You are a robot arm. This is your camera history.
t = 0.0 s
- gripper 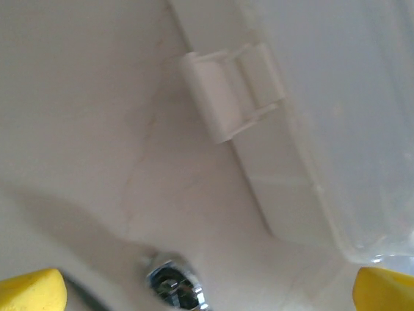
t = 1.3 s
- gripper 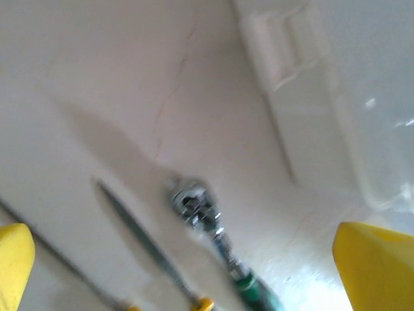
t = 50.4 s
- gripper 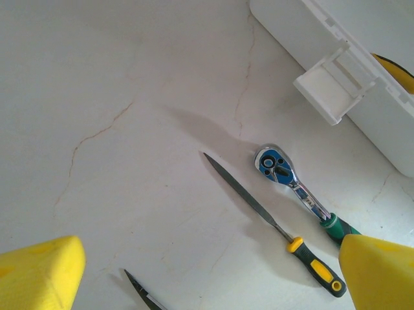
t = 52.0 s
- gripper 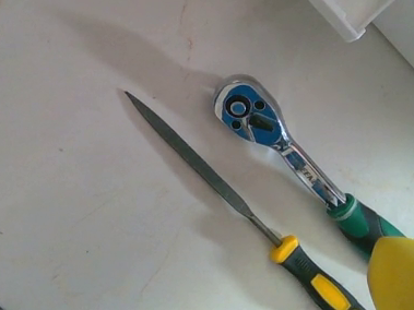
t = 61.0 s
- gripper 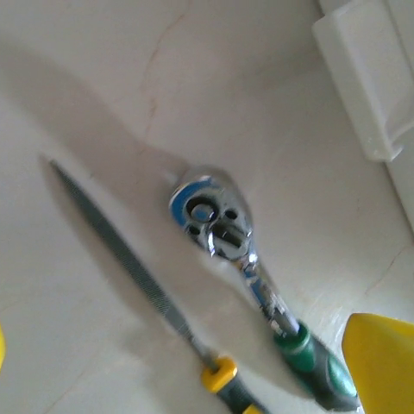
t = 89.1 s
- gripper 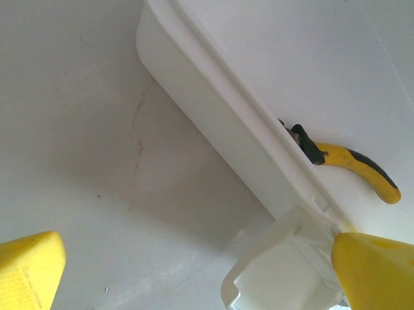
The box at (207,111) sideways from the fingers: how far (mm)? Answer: right by 4mm
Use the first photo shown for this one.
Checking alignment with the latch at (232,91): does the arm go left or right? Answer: right
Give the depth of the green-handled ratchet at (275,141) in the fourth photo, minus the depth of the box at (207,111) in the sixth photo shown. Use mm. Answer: 92mm
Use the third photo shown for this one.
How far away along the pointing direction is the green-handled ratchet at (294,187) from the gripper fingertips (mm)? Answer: 126mm
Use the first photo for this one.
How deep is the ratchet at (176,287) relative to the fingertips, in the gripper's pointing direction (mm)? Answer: 57mm
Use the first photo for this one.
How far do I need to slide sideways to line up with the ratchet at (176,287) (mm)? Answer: left by 18mm
